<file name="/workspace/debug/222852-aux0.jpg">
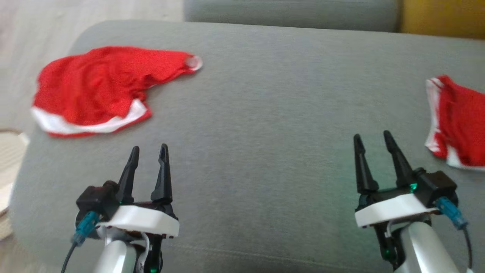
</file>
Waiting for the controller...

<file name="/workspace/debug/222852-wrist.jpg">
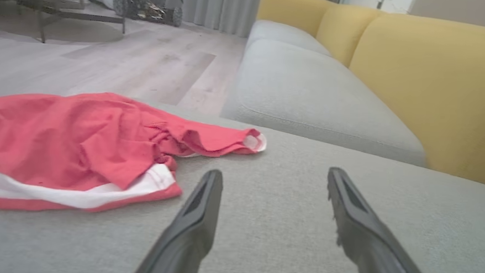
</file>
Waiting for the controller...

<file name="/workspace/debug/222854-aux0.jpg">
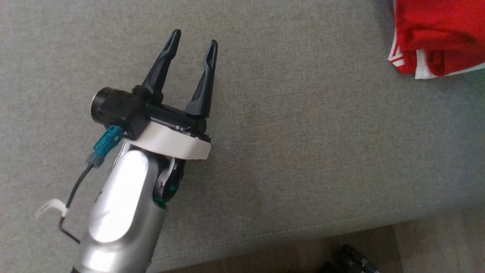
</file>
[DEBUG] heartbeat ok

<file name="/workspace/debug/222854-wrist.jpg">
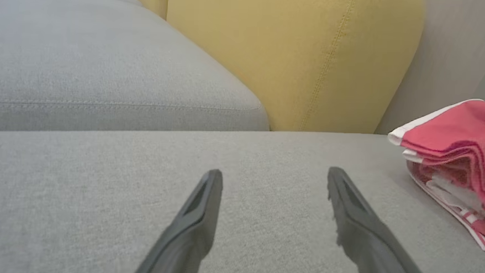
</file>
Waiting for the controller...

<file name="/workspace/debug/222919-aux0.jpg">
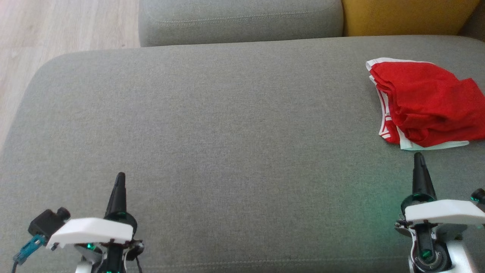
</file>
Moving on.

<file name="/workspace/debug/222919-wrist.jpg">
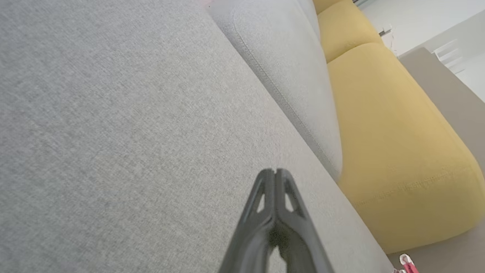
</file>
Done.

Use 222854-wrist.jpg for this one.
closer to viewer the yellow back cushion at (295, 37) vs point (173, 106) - point (173, 106)
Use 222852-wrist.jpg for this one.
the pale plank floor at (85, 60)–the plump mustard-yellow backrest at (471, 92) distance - 6 feet
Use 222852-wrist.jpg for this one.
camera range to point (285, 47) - 4 feet
